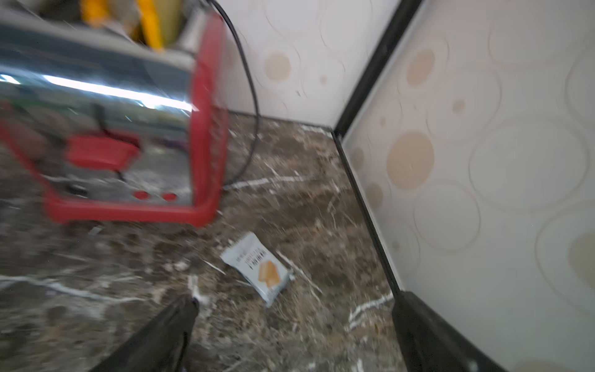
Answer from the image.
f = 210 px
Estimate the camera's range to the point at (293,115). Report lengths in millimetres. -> Measured from the camera, the point at (293,115) is 541 millimetres away.
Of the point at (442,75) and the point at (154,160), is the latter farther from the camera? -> nope
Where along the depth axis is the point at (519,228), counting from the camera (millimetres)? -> The depth at the point at (519,228) is 243 millimetres.
